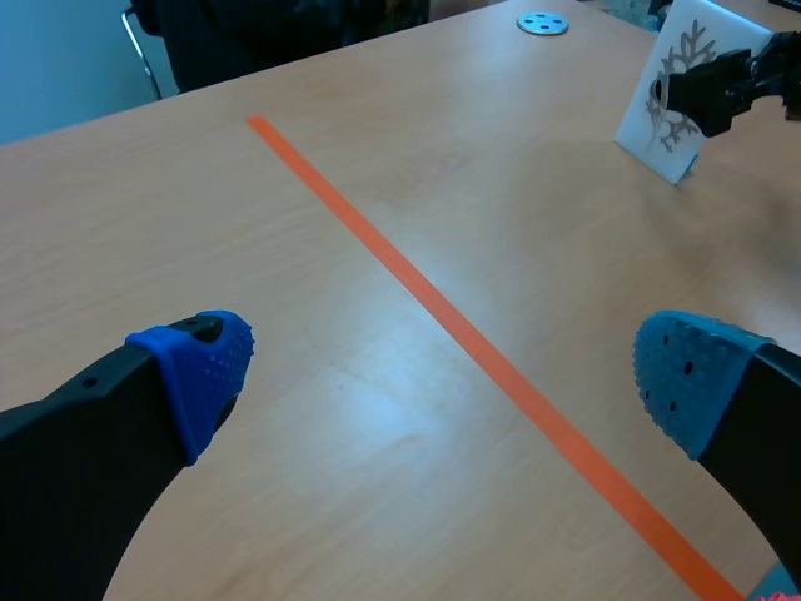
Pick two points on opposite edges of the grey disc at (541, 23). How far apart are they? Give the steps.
Physical size ≈ 7.8 cm
Endpoints: (517, 23), (568, 23)
Apparent size = 568 − 517 = 51 px
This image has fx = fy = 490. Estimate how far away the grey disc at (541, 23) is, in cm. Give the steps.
Distance from the camera = focal length × physical size ÷ apparent size = 490 × 7.8 ÷ 51 = 74.9 cm
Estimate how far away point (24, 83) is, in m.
0.911
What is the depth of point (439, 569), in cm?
27.0
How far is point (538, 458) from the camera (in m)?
0.310
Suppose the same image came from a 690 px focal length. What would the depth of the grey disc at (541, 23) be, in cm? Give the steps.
Distance from the camera = focal length × physical size ÷ apparent size = 690 × 7.8 ÷ 51 = 105.5 cm
